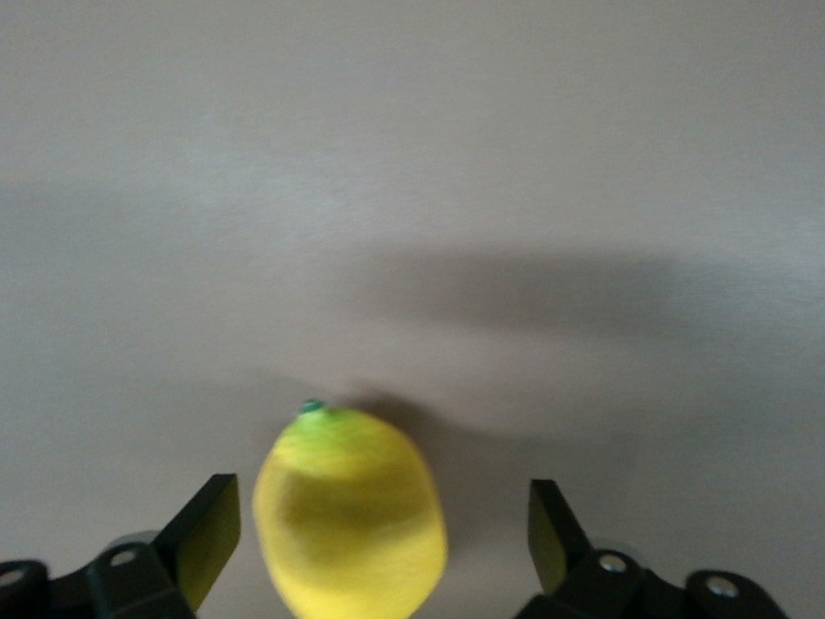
The left-right offset of the lemon at (349, 512) with respect to the end effector is 0.009m left.
